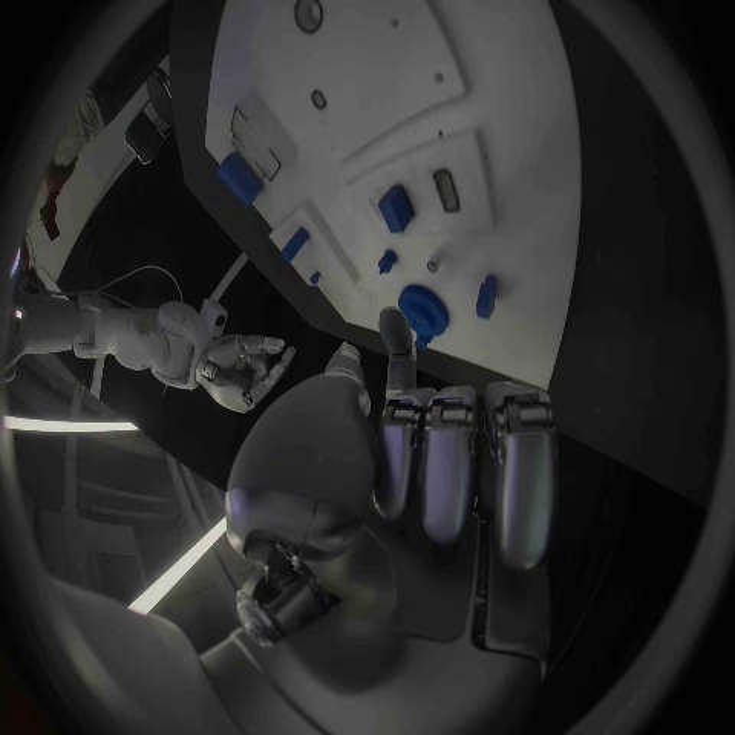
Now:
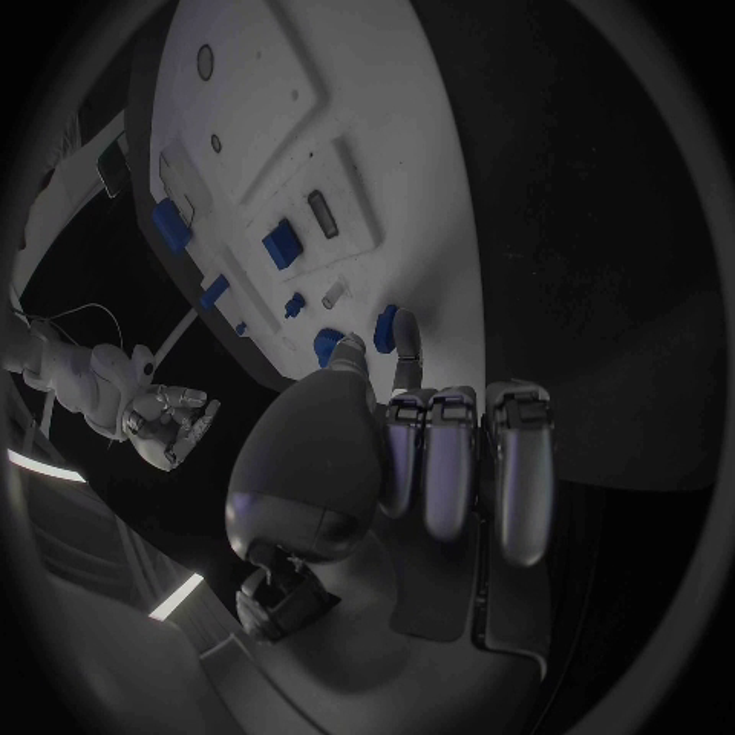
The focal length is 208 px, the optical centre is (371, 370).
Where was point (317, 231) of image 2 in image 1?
[436, 204]
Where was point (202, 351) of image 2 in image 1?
[252, 298]
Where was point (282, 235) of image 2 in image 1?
[399, 200]
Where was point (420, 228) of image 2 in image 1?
[533, 223]
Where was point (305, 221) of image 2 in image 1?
[424, 192]
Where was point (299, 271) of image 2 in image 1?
[405, 234]
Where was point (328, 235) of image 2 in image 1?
[447, 208]
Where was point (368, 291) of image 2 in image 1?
[471, 261]
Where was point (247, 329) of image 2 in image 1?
[321, 279]
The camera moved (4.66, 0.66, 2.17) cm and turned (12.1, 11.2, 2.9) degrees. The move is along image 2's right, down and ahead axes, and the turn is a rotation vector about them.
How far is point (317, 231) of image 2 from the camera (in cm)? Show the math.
Same point in image 1: (436, 204)
Lens distortion: too large to triangulate
Depth by eye: about 11.4 cm
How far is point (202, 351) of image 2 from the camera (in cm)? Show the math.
Same point in image 1: (252, 298)
Lens distortion: too large to triangulate
Depth by eye: about 109.8 cm
